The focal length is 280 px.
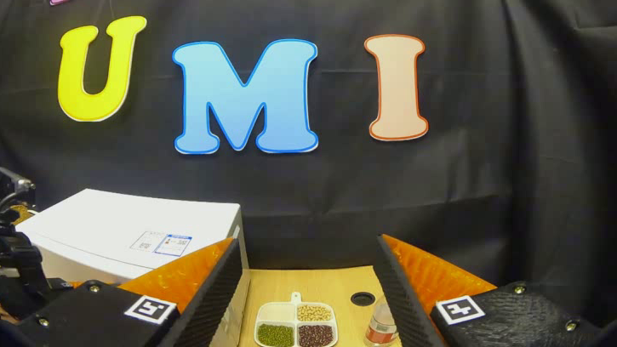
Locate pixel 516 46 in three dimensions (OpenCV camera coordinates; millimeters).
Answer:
(632, -393, 547)

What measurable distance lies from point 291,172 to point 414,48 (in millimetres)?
471

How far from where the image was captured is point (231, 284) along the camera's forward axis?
0.425ft

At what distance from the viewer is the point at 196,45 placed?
1.746ft

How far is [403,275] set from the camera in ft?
0.359

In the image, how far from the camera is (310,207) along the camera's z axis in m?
0.653

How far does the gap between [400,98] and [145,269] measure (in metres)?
0.650

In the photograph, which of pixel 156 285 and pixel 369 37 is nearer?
pixel 156 285

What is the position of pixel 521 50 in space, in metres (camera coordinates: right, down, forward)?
(0.633, -0.369, 0.532)

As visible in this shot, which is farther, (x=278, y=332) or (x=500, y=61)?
(x=500, y=61)

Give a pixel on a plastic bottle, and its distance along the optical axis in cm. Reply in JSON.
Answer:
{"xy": [381, 325], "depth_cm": 35.8}

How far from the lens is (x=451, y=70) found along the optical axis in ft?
1.981

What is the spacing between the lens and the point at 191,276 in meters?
0.107

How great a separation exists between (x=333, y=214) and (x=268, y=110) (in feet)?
1.057

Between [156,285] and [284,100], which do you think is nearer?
[156,285]

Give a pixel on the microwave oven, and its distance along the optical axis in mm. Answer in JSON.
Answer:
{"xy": [137, 232], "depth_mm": 384}

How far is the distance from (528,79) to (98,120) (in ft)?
3.886

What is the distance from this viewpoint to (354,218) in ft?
2.189

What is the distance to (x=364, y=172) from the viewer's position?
0.645m
